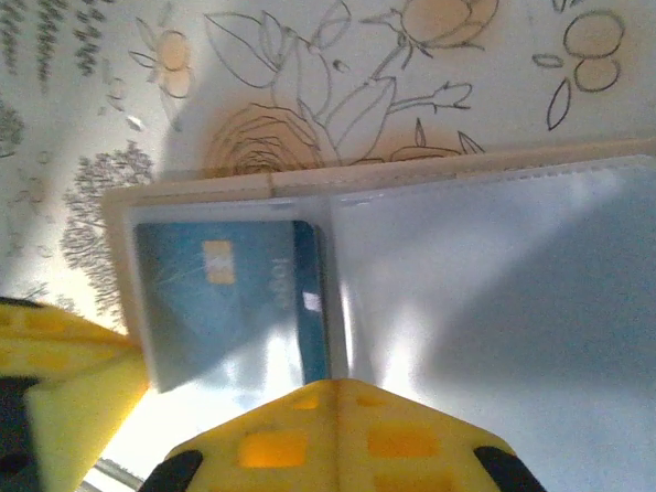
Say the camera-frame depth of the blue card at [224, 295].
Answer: 4.4 inches
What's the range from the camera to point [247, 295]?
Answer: 4.2 inches
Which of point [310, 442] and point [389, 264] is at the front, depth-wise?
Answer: point [310, 442]
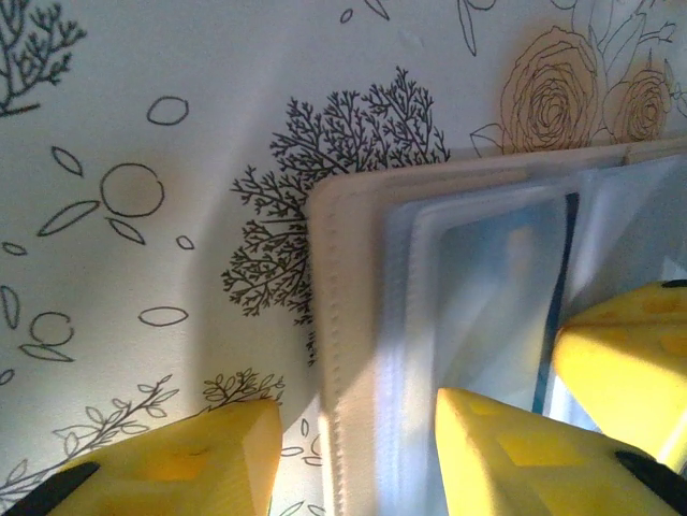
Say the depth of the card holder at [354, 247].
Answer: 3.4 inches
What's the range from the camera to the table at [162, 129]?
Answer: 2.6 inches
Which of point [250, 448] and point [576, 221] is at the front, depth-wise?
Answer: point [250, 448]
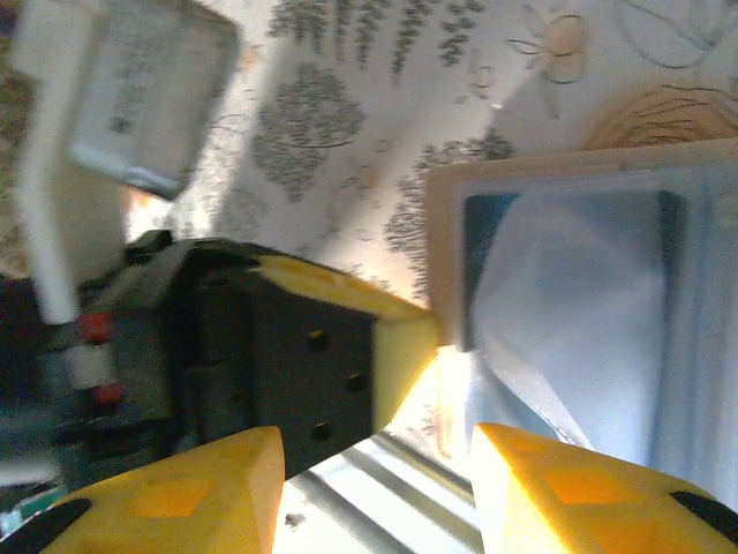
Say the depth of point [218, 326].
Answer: 4.5 inches
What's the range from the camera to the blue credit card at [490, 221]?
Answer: 5.5 inches
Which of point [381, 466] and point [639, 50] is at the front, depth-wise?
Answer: point [639, 50]
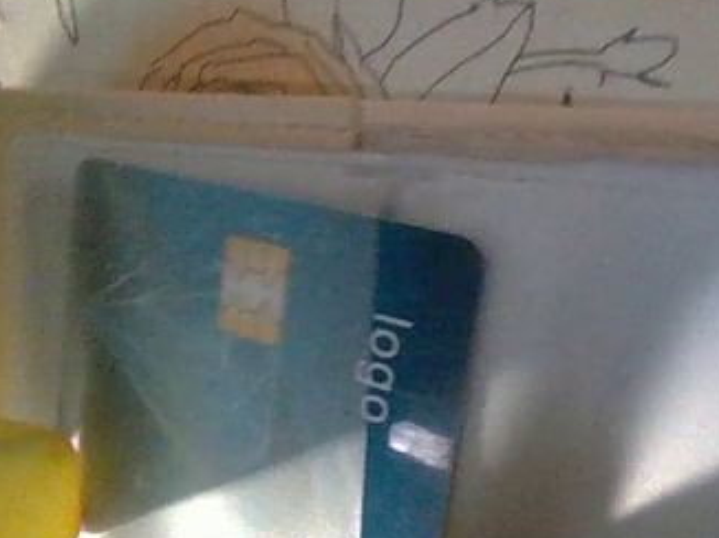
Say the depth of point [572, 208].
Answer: 3.4 inches
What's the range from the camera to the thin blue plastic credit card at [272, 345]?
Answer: 4.0 inches
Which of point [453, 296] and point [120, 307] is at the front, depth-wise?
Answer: point [453, 296]
